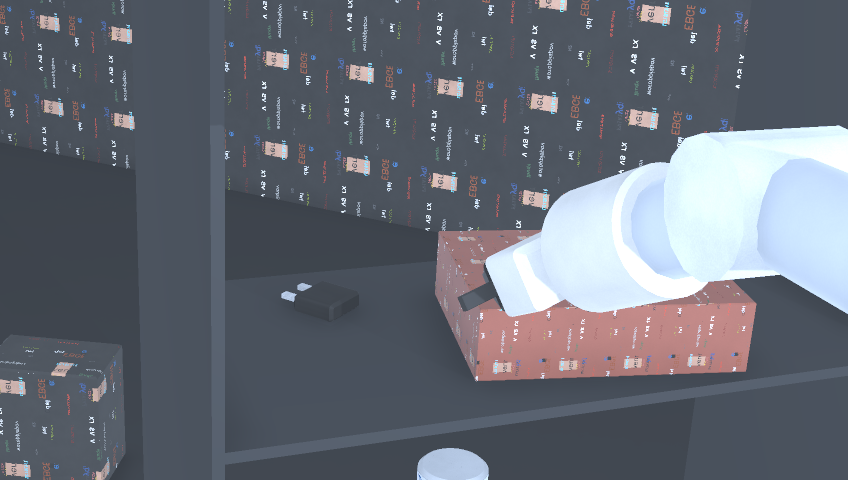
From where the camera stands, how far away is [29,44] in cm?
434.3

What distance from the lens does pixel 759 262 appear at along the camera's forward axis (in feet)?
1.820

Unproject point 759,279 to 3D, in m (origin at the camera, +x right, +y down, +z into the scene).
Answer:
(0.302, 0.036, 1.184)

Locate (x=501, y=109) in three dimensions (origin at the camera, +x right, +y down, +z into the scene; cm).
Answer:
(21.9, -37.0, 371.8)

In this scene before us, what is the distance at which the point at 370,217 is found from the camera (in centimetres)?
400.6

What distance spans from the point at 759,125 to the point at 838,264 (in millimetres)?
752

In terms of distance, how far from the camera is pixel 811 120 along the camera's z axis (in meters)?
1.140

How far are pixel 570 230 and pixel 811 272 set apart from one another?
0.175m

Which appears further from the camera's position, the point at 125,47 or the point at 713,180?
the point at 125,47

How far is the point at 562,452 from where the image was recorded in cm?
274.0

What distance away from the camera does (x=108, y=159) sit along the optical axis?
4.355m

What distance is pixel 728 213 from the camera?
551 millimetres

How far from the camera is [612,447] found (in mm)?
2771

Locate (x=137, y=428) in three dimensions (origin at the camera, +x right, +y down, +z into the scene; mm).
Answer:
(-598, 393, 2740)

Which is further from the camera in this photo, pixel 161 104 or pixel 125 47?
pixel 125 47

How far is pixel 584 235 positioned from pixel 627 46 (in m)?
2.943

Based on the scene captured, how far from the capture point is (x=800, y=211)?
51.6 centimetres

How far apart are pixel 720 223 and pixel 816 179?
0.048 meters

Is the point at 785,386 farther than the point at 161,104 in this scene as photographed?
Yes

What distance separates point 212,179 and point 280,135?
329.5cm

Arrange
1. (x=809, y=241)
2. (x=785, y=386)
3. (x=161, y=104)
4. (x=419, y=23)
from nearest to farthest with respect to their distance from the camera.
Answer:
(x=809, y=241), (x=161, y=104), (x=785, y=386), (x=419, y=23)

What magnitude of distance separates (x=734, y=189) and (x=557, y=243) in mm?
143

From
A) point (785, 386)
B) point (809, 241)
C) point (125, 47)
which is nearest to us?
point (809, 241)
